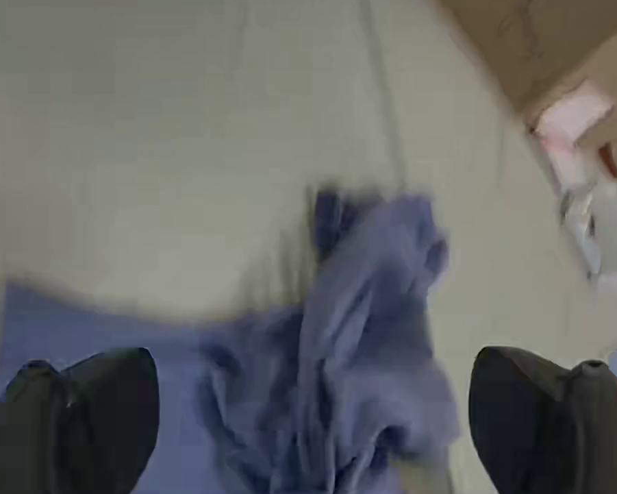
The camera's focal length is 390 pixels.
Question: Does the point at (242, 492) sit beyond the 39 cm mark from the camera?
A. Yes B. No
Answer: B. No

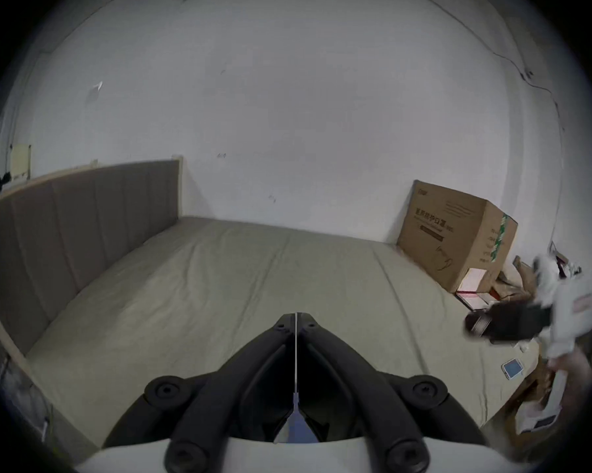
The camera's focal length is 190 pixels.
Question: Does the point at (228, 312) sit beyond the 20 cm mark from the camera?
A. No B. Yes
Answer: B. Yes

